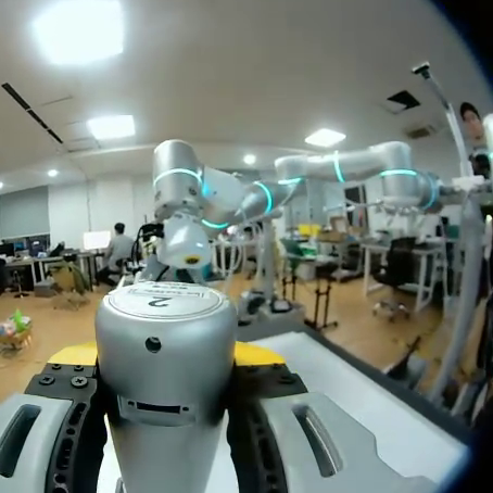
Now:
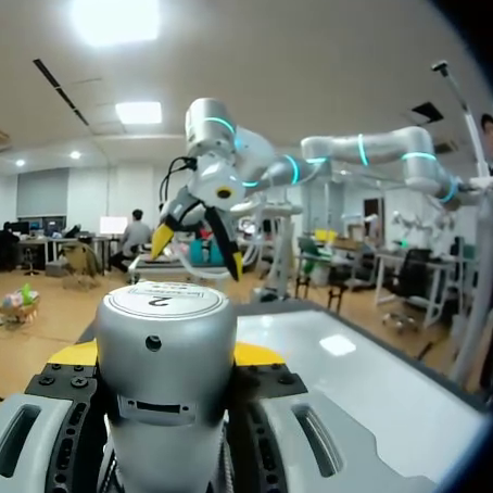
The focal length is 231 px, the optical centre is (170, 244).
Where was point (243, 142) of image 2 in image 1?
[212, 188]
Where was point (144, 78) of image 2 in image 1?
[115, 93]
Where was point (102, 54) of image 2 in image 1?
[70, 73]
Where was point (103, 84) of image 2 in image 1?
[74, 102]
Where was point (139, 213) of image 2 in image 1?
[121, 226]
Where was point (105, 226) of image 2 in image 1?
[89, 241]
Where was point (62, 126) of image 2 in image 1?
[37, 146]
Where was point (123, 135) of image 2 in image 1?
[97, 150]
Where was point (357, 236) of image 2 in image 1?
[341, 227]
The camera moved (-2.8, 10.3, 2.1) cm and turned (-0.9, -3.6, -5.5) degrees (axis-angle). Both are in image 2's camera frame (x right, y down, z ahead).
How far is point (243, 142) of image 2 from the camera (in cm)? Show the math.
Match in image 1: (212, 188)
Lens distortion: too large to triangulate
Depth ≈ 43.5 cm
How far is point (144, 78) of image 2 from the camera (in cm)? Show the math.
Match in image 1: (115, 93)
Lens distortion: too large to triangulate
Depth ≈ 204.2 cm
